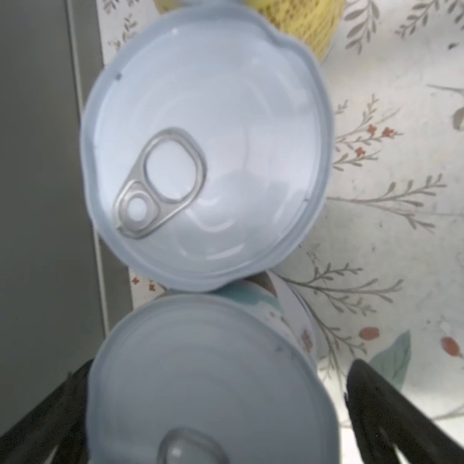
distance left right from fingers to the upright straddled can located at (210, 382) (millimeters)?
left 4 mm

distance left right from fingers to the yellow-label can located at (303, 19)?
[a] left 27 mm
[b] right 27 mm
b

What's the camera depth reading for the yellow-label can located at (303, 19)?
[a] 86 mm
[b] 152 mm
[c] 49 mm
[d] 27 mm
a

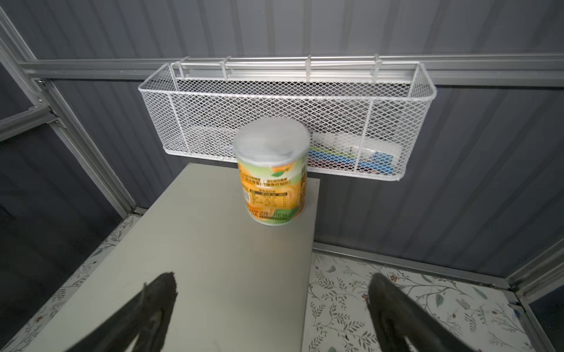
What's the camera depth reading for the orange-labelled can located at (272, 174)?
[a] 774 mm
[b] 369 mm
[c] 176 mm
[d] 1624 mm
c

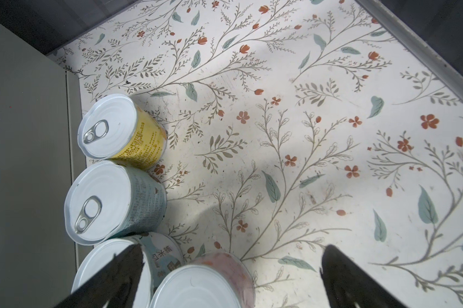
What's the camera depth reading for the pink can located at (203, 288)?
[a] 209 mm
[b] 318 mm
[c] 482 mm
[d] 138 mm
d

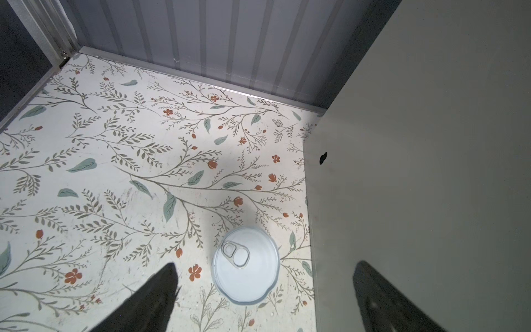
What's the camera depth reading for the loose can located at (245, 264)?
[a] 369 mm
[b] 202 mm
b

